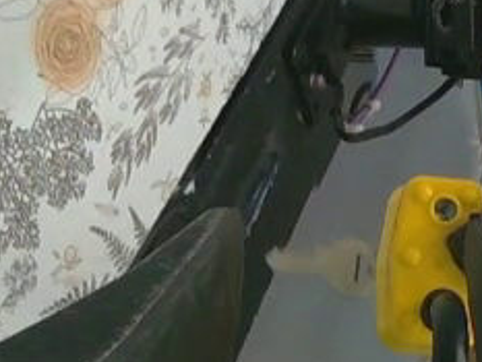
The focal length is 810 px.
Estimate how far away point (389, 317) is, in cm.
21.4
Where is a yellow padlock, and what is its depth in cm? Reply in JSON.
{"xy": [429, 207], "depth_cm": 21.5}
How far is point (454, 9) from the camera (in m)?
0.542
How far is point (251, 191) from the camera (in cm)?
50.3
